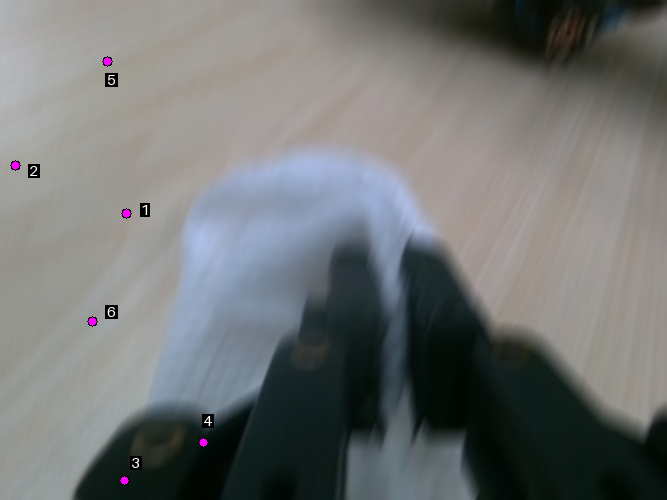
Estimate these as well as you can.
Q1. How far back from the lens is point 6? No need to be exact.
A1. 11 cm

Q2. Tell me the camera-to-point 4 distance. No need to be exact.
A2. 6 cm

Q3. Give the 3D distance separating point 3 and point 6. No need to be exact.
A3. 7 cm

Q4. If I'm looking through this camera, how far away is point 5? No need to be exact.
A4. 16 cm

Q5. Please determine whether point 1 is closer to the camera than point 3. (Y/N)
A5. N

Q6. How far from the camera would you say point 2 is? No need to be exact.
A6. 13 cm

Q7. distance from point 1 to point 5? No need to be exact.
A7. 7 cm

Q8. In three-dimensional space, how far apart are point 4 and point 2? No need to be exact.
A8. 11 cm

